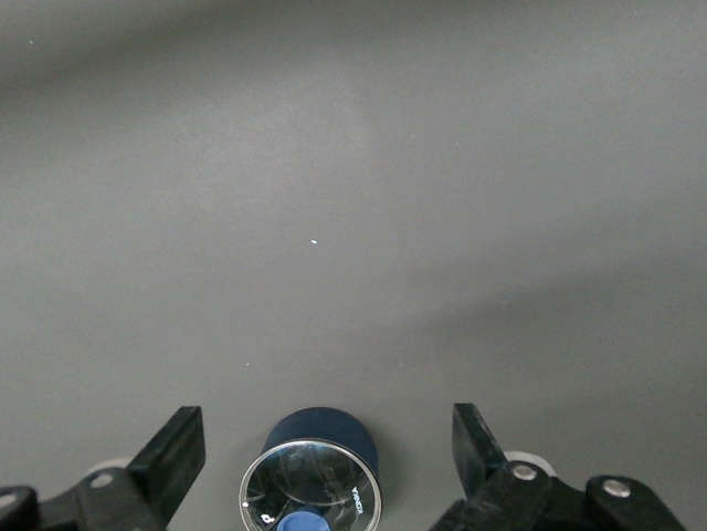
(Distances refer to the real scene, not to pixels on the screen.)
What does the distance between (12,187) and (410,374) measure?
55.6cm

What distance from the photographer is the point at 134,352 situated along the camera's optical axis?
0.57 meters

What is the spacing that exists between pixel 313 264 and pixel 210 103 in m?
0.23

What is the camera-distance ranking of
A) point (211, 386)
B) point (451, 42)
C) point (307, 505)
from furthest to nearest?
point (211, 386) → point (307, 505) → point (451, 42)

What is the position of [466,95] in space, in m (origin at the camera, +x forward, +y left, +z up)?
(0.489, -0.126, 0.200)

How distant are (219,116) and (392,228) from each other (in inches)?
9.65

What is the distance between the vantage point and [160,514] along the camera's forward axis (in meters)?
0.15

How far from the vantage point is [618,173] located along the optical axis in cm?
49.9

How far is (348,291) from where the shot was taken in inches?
21.30

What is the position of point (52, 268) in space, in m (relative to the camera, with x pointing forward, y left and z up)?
(0.550, 0.395, 0.003)

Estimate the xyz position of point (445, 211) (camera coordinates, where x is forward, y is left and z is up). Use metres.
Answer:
(0.517, -0.107, 0.070)

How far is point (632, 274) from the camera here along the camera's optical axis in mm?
522

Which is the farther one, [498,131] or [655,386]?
[655,386]

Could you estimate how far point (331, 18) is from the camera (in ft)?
1.57

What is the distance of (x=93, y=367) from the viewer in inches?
22.67

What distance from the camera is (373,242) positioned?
52.8 centimetres

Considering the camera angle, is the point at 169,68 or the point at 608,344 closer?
the point at 169,68

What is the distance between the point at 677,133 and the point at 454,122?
25.6 cm

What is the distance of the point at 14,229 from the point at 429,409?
584mm

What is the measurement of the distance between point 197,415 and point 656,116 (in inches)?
22.14

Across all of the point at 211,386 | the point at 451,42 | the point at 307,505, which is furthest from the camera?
the point at 211,386

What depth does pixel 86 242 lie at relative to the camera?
54.2 cm
